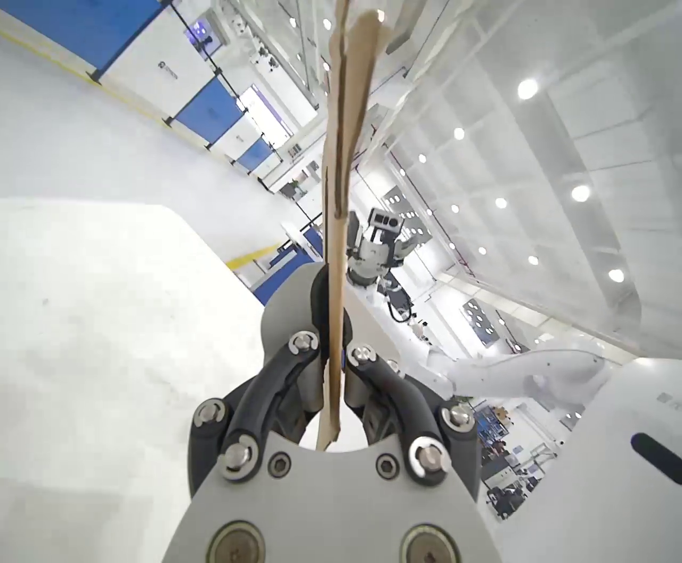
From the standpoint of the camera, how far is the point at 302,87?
5.90 metres

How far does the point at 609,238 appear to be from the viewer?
392.5cm

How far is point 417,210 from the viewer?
7.33 m

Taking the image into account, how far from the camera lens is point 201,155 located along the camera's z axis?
4.02m

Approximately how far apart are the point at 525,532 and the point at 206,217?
3076 mm

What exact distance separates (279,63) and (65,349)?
25.381 feet

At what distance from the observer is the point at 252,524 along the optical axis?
5.0 cm

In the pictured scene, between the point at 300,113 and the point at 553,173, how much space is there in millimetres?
5445

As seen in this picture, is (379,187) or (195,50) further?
(379,187)

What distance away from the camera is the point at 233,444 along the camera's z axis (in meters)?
0.06

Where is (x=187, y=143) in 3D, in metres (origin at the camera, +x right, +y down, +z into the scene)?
(-2.214, -2.218, 3.792)

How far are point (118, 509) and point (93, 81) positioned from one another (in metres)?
3.85

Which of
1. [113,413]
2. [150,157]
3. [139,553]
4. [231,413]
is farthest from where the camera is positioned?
[150,157]

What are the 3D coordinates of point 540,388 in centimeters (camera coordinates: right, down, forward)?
(39.4, 19.0, 46.1)

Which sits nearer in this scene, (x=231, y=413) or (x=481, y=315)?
(x=231, y=413)

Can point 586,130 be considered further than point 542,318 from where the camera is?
No

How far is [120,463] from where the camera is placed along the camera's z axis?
0.22 m

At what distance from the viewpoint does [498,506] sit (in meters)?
4.22

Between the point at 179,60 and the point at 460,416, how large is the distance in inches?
168.69

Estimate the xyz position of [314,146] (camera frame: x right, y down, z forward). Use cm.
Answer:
(-40.8, -332.0, 591.8)

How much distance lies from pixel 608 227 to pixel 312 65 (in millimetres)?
6733

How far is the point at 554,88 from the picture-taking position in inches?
132.05

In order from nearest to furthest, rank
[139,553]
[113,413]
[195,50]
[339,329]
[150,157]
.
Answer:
[339,329] < [139,553] < [113,413] < [150,157] < [195,50]
